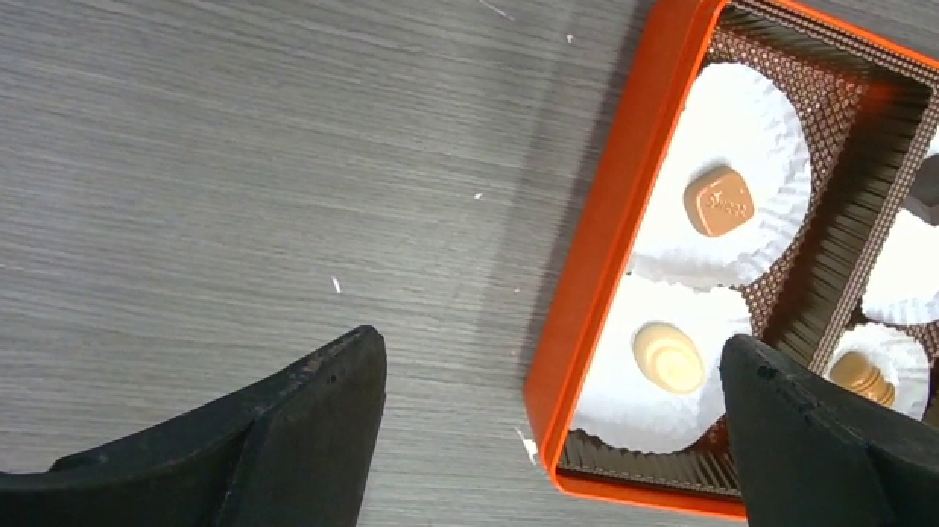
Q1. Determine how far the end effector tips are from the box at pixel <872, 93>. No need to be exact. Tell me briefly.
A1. The gap from the gripper tips to the box at pixel <872, 93> is around 20 centimeters.

